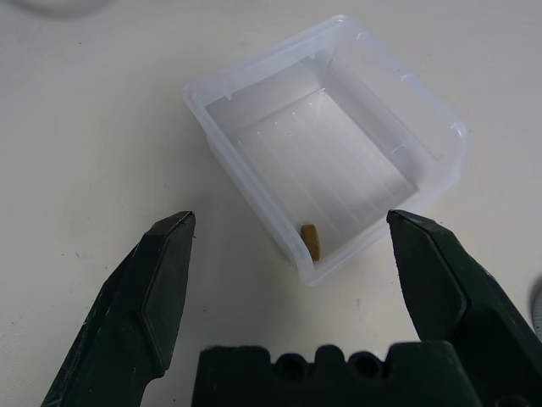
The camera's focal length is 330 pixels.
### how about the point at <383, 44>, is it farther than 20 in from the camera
no

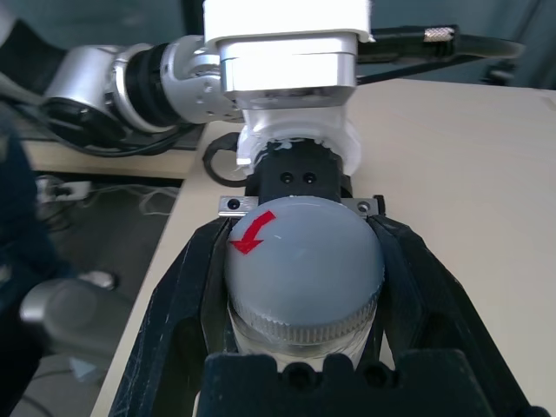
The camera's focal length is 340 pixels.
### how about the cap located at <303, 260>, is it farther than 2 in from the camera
yes

